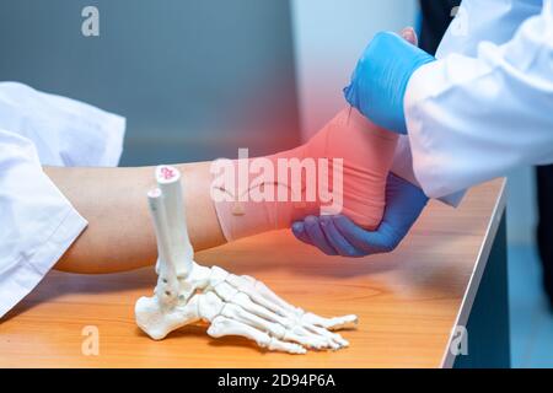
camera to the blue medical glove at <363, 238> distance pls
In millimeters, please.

It's 1554mm away.

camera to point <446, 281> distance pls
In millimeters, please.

It's 1548mm away.

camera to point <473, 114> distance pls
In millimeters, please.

It's 1416mm away.

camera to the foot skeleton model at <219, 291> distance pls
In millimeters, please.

It's 1438mm away.

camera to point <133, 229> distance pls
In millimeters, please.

It's 1560mm away.

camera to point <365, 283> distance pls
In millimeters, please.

It's 1562mm away.

